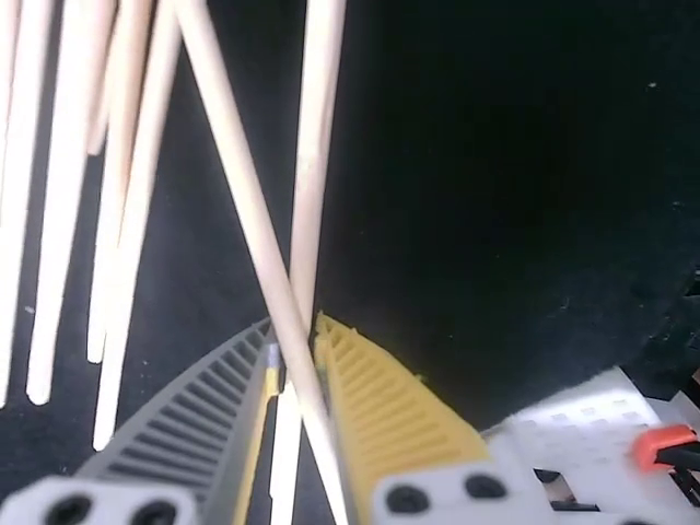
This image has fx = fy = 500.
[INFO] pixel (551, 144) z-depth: 14.9 cm
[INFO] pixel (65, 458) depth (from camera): 19.7 cm
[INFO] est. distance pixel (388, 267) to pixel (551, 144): 6.2 cm
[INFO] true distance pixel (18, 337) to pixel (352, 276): 11.6 cm
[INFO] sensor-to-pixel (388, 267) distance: 16.5 cm
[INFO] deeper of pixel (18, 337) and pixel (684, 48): pixel (18, 337)
